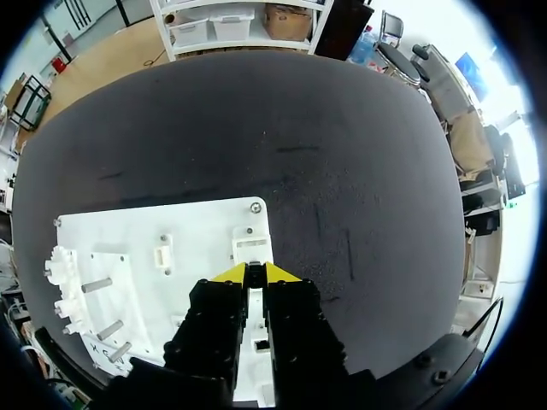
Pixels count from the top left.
Tell me how far it is between pixel [214, 189] and pixel [150, 310].
(a) 8 cm (b) 14 cm (c) 5 cm (d) 3 cm
b
I need to know: is pixel [305, 49] over 200 cm from the camera?
(a) No (b) Yes
a
Tell me: pixel [150, 310] or pixel [204, 75], which is nearer the camera?
(a) pixel [150, 310] (b) pixel [204, 75]
a
What's the 3D distance pixel [347, 98] to pixel [305, 49]?
(a) 28 cm (b) 61 cm (c) 133 cm
c
Pixel [376, 182] is how far from the camera?
(a) 18 cm (b) 32 cm
a
